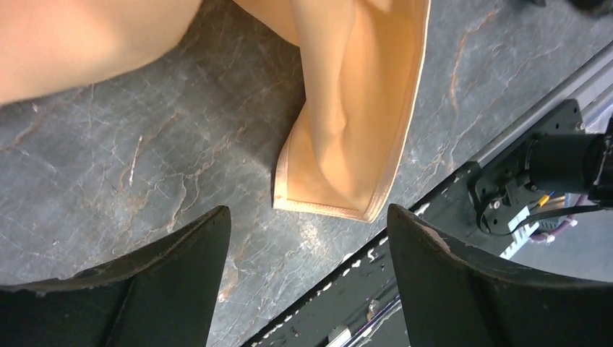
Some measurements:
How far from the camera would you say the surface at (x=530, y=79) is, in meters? 0.355
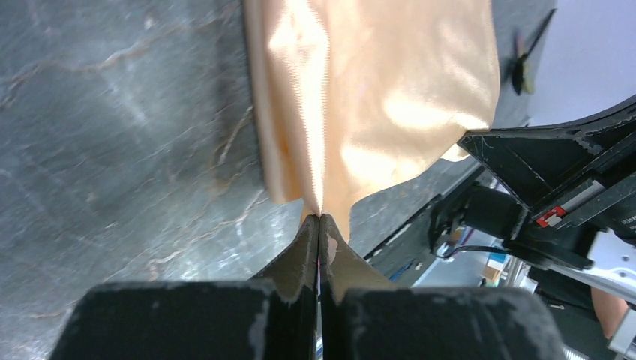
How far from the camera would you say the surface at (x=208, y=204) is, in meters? 0.163
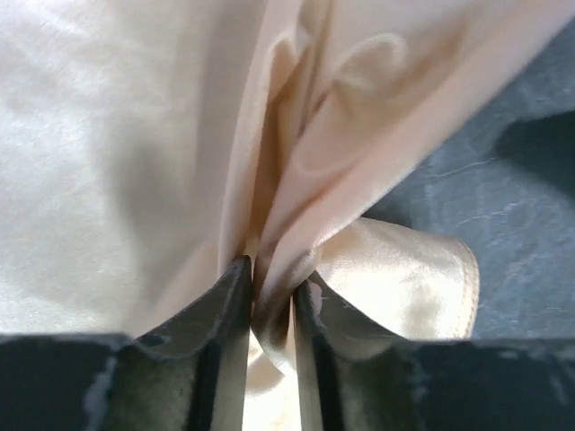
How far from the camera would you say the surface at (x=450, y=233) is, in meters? 0.207
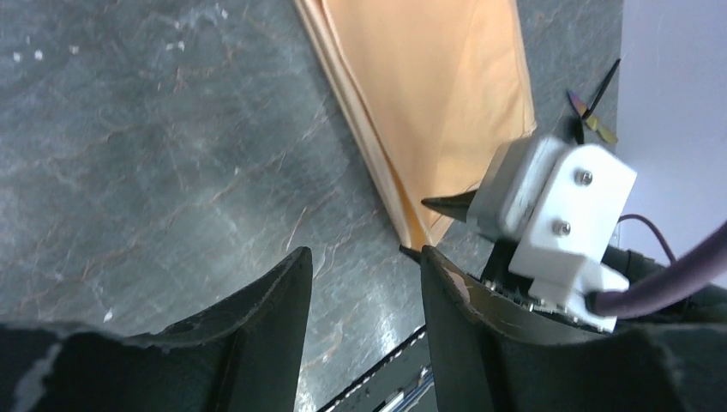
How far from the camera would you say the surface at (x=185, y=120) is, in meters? 0.207
